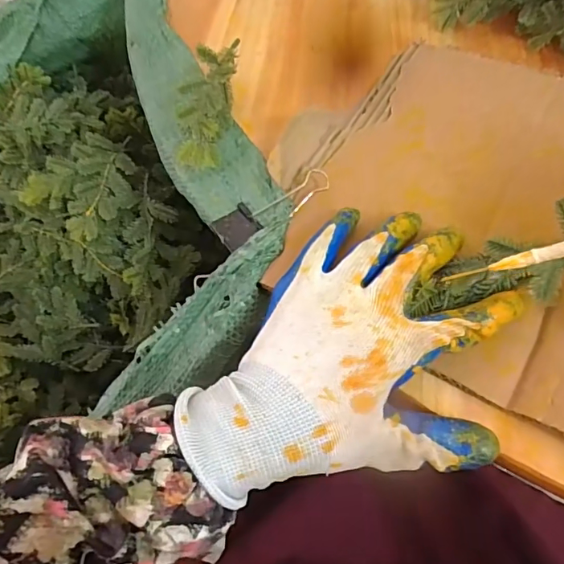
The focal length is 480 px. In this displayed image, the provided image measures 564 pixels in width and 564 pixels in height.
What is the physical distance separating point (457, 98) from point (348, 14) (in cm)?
14.3

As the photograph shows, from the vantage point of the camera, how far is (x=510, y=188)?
0.32 m

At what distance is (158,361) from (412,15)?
36.6cm

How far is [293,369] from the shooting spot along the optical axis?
24.9 cm

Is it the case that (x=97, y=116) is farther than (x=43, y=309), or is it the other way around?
(x=97, y=116)

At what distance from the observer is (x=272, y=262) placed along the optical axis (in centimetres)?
31.5

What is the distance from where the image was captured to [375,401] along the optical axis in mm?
243

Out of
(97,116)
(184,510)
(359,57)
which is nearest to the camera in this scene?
(184,510)

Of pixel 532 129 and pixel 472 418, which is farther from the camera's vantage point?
pixel 532 129

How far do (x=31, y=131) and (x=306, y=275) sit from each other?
0.41 m

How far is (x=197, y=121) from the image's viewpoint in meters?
0.35

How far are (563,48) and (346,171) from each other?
21.6 cm

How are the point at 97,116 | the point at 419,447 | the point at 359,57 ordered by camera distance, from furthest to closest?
the point at 97,116 > the point at 359,57 > the point at 419,447

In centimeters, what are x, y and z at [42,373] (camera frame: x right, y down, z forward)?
(-26.5, 10.2, 53.4)

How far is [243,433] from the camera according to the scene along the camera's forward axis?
0.23 meters

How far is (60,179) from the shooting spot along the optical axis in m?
0.48

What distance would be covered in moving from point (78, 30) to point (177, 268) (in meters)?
0.35

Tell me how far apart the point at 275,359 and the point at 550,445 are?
6.06 inches

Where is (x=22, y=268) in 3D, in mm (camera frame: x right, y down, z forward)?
(-273, -14, 510)

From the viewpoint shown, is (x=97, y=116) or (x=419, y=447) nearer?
(x=419, y=447)

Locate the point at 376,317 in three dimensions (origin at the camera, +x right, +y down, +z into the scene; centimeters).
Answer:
(5.0, 1.9, 25.7)

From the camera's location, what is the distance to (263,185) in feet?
1.13

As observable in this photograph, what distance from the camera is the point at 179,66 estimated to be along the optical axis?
1.345ft
